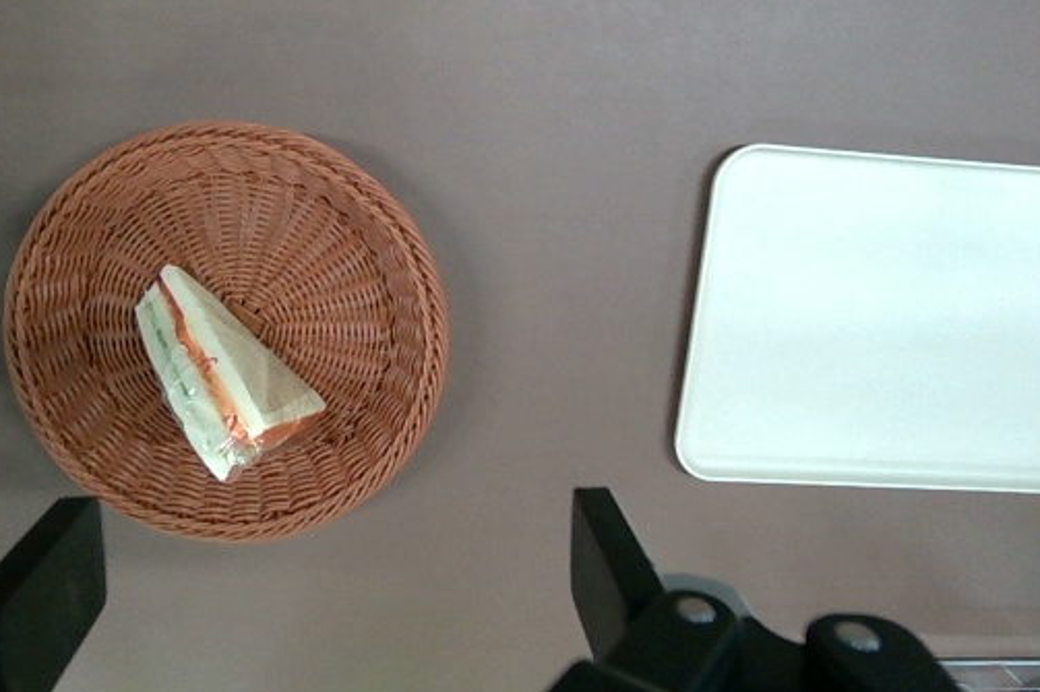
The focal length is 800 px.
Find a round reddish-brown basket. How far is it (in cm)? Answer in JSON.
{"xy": [375, 248], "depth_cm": 56.2}
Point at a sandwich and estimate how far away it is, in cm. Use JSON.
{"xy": [220, 374], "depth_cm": 49.4}
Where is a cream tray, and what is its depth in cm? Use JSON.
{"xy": [892, 319], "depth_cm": 62.1}
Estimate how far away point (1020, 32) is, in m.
0.586
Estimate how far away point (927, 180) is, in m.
0.601
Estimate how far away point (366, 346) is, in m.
0.582
